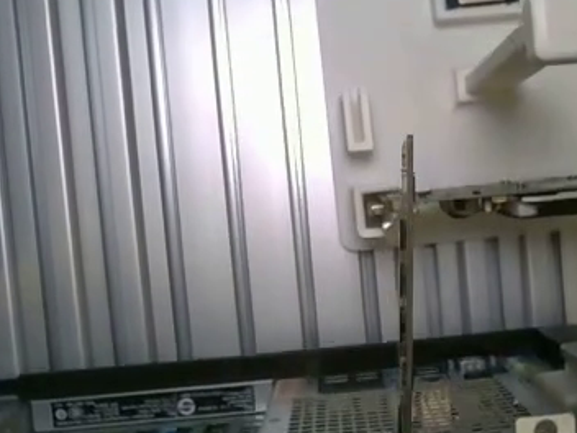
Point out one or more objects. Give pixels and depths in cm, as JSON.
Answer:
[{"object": "white plastic holder tray", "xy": [384, 17], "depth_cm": 39.2}, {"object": "ribbed aluminium tabletop", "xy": [131, 145], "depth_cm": 40.9}]

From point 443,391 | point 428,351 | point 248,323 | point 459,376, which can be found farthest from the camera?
point 248,323

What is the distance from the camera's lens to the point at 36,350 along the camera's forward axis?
16.19 inches

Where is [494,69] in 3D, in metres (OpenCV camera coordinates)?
(0.105, -0.075, 0.320)

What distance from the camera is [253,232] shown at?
0.405m

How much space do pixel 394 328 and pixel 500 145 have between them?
132 millimetres

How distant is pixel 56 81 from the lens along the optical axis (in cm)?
41.2

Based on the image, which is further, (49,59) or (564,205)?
(49,59)

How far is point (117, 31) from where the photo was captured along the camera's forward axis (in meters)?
0.410

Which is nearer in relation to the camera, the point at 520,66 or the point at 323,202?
the point at 520,66

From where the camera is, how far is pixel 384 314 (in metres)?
0.401

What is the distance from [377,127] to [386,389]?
6.14 inches

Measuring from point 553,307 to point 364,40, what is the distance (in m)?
0.206

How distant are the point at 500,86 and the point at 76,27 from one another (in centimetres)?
25.8

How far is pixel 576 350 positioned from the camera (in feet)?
1.059

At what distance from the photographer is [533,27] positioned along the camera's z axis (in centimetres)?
25.0

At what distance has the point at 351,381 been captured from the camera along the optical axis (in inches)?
14.53

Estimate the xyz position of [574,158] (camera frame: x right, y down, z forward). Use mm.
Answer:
(178, -36, 385)
